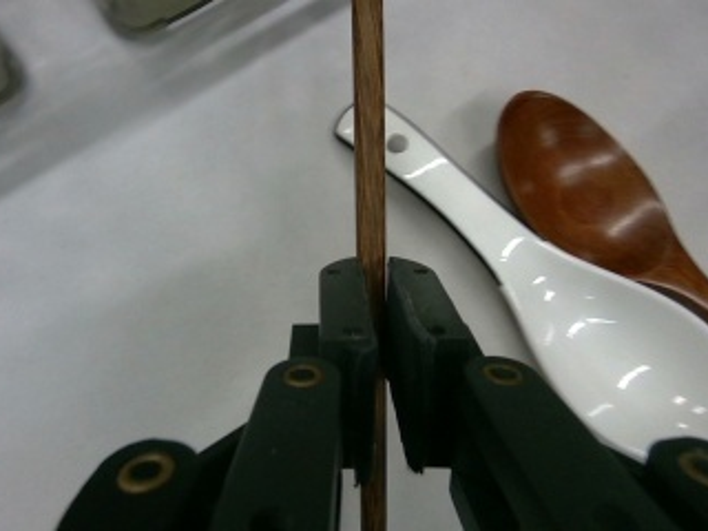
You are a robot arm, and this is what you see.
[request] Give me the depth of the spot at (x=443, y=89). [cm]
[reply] 15.7 cm
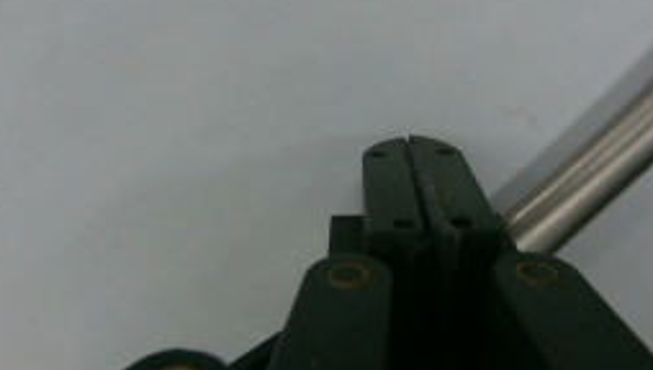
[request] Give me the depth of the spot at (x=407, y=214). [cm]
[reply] 7.7 cm
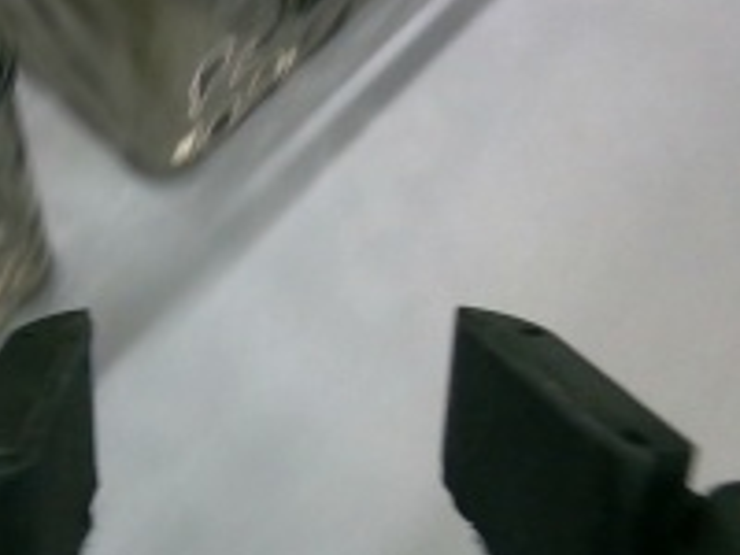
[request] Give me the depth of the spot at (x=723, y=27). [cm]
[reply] 24.5 cm
